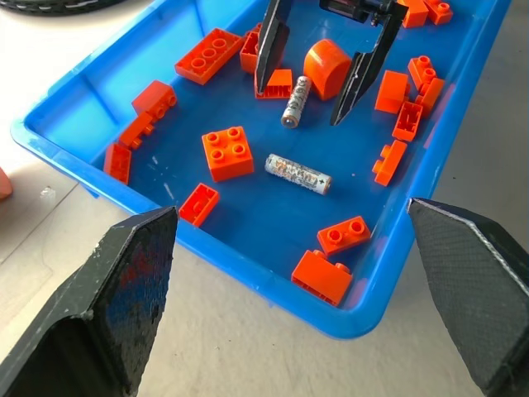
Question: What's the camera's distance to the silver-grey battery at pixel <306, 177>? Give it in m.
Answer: 0.216 m

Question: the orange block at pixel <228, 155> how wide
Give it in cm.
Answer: 3.0 cm

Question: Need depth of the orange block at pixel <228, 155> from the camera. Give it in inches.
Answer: 8.7 in

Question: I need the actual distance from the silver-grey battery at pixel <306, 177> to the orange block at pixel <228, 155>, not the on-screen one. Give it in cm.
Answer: 5.4 cm

